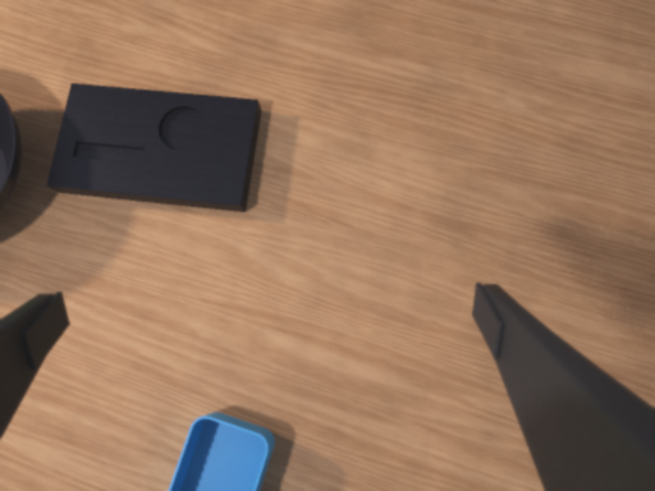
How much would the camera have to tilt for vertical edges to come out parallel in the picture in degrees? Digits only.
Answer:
77
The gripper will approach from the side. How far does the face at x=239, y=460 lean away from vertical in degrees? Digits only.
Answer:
90
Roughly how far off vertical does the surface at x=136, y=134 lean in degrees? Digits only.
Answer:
90
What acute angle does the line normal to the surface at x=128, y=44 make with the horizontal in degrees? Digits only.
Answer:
90
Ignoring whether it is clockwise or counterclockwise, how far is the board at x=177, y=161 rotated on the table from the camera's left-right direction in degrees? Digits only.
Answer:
7
